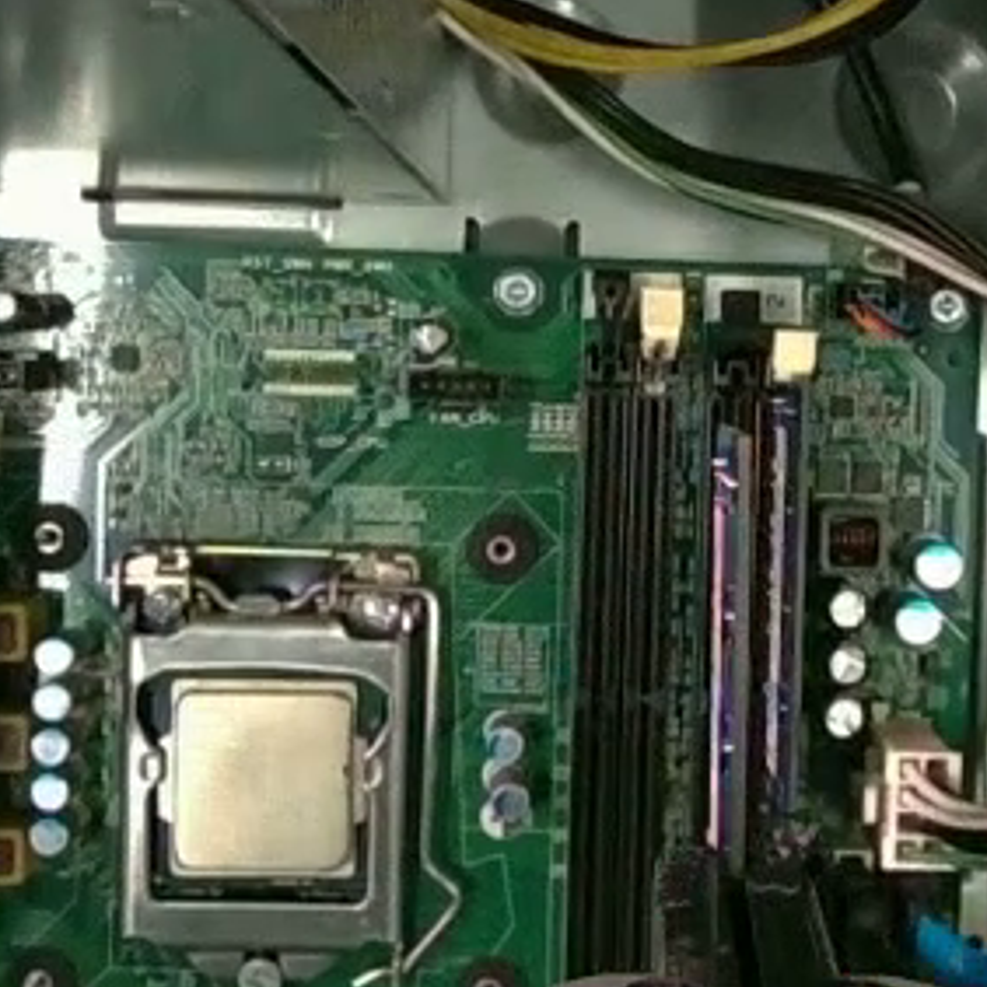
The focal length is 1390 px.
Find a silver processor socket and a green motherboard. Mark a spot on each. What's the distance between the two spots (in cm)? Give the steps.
Silver processor socket: at (264, 778), depth ~ 22.6 cm
Green motherboard: at (288, 400), depth ~ 23.2 cm
Gap across the image ~ 6.2 cm
Depth gap = 23.2 - 22.6 = 0.6 cm
Total distance = sqrt(gap across the image**2 + depth gap**2) = sqrt(6.2**2 + 0.6**2) = 6.2 cm
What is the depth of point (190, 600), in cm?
22.7
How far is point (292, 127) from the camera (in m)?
0.16
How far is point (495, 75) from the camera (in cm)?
24.3
